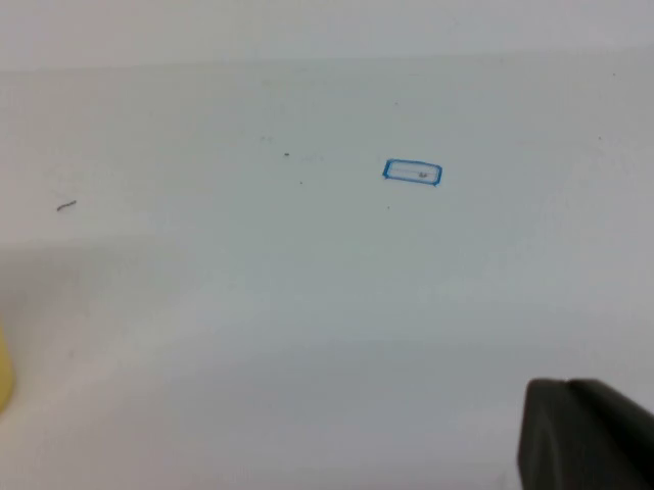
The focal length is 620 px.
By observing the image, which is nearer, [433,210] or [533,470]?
[533,470]

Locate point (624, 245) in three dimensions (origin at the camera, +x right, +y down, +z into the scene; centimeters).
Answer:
(17.1, -0.4, 34.9)

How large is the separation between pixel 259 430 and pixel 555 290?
16.8cm

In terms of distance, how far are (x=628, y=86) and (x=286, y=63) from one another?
11.10 inches

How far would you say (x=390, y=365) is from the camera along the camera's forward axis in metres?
0.29

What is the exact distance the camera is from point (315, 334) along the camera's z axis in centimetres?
30.8

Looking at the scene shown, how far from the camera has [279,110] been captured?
0.49 meters

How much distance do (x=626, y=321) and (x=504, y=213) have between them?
0.10m

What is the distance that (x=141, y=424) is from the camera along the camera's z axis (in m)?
0.27

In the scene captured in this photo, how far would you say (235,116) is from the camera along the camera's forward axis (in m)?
0.48

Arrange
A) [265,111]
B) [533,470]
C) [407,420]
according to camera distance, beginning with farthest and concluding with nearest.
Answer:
[265,111] → [407,420] → [533,470]

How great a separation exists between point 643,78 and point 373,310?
34.4cm

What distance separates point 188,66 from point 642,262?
0.39 m

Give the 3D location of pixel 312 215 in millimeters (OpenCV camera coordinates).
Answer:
(-4, -23, 385)

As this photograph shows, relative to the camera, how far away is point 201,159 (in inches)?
17.17

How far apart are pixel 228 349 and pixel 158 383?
3.6 cm

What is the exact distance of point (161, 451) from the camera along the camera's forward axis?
260mm

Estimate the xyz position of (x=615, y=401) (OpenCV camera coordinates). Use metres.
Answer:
(0.048, 0.025, 0.102)

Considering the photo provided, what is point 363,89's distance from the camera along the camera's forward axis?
0.51 metres

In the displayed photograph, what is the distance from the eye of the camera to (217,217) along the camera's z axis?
38.5 centimetres

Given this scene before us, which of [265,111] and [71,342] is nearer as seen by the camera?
[71,342]

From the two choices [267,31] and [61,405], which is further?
[267,31]

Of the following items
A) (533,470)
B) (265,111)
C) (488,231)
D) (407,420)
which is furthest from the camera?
(265,111)
